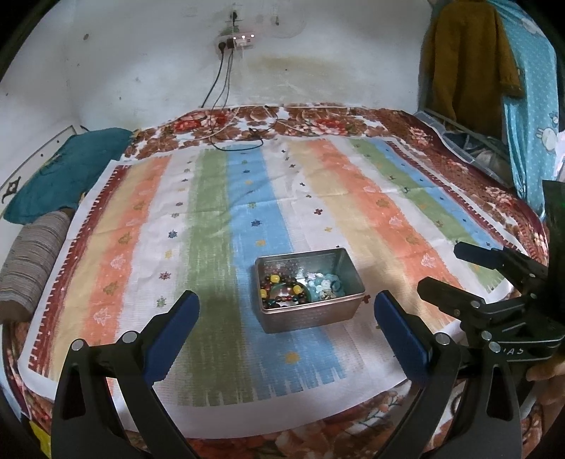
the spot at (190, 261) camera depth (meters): 0.37
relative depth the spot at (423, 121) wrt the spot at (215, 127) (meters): 0.16
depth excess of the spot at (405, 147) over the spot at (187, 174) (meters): 0.30
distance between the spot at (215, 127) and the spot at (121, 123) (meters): 0.56
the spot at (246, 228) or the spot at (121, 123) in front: spot at (246, 228)
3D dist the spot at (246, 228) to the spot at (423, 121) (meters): 1.30
